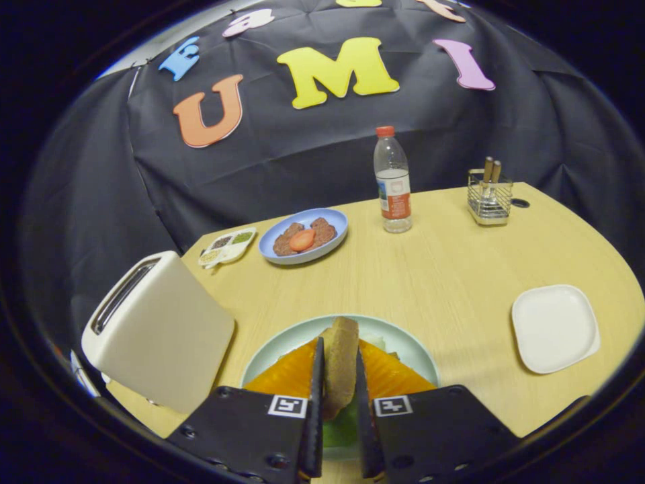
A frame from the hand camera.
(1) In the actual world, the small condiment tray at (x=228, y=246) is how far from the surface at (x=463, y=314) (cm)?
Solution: 55.6 cm
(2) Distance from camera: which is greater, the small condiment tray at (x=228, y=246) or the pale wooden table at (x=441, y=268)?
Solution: The small condiment tray
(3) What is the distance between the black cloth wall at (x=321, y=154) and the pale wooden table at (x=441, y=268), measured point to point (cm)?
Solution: 55.9 cm
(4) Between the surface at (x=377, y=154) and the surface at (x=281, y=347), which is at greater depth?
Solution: The surface at (x=377, y=154)
